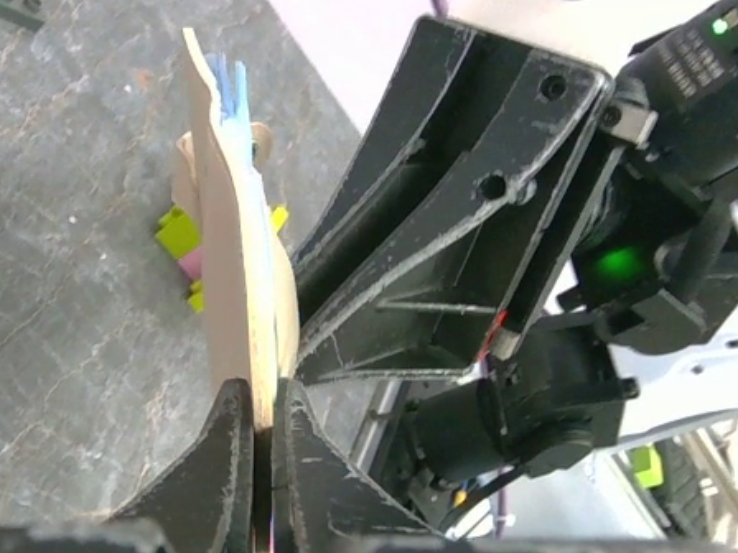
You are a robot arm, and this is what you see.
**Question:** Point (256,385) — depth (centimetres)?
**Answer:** 12.9 cm

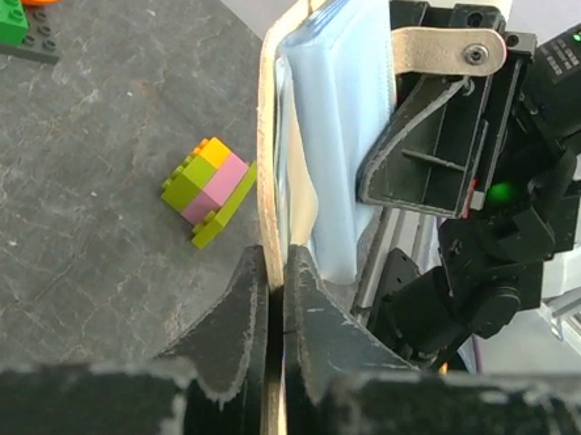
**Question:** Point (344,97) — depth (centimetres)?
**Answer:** 18.3 cm

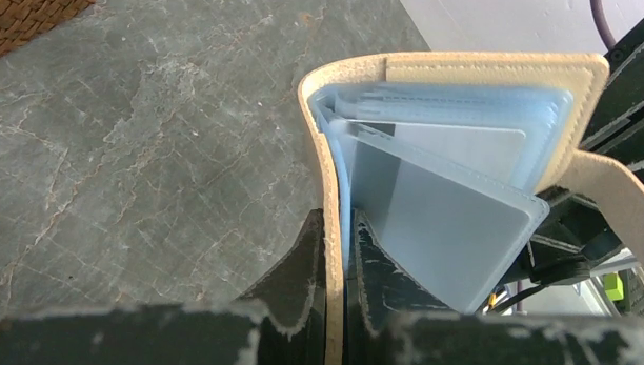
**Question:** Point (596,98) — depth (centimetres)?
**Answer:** 11.8 cm

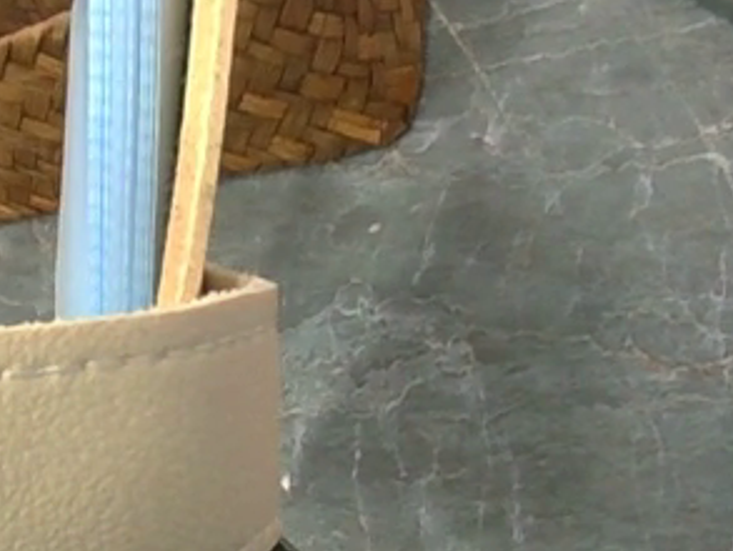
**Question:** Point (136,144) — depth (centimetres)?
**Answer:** 9.1 cm

